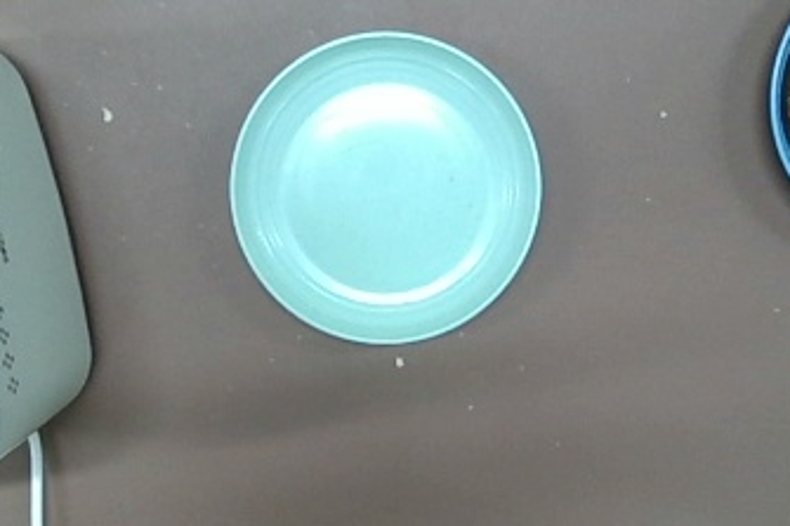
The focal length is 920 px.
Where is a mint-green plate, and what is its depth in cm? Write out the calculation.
Pixel: (383, 182)
Opposite edges: (232, 188), (541, 188)
Apparent size = 541 − 232 = 309 px
Actual size ≈ 19.8 cm
Depth = focal length × actual size / apparent size = 920 × 19.8 / 309 = 59.0 cm
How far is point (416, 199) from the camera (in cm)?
60.2
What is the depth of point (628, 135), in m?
0.60
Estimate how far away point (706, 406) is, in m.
0.63
